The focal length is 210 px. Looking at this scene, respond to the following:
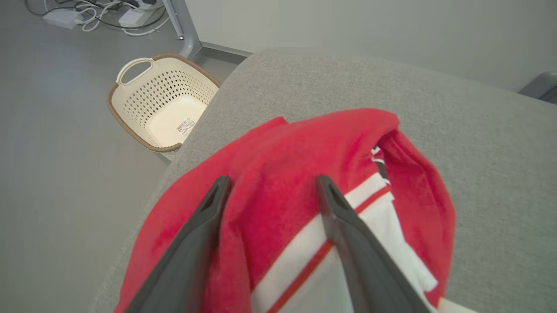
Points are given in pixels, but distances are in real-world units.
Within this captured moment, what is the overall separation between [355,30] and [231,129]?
0.470 metres

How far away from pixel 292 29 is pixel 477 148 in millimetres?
514

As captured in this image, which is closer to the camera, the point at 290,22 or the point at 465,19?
the point at 465,19

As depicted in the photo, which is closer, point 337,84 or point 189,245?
point 189,245

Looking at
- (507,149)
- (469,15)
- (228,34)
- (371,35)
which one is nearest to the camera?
(507,149)

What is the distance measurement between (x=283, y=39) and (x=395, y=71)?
16.77 inches

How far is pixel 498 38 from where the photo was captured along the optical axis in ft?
1.327

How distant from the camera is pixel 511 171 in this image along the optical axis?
0.598 feet

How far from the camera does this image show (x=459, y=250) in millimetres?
152

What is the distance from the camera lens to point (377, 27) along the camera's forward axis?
0.474m

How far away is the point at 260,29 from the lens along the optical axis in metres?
0.581

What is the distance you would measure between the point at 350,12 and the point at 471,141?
0.420 meters

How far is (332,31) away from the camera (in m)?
0.517

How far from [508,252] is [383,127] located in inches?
5.99

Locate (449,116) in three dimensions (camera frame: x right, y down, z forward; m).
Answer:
(0.177, -0.051, 0.213)

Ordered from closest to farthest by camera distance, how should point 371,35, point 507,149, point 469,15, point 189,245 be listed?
point 189,245, point 507,149, point 469,15, point 371,35

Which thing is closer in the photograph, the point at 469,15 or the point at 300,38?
the point at 469,15

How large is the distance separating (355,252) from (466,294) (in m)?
0.144

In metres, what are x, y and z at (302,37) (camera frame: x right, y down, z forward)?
(0.064, -0.340, 0.559)

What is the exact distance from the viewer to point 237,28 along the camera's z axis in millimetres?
600

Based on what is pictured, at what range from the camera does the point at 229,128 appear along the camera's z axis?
0.670 ft

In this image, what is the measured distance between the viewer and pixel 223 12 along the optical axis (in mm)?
571

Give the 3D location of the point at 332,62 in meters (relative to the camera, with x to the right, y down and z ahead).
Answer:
(0.065, -0.124, 0.254)
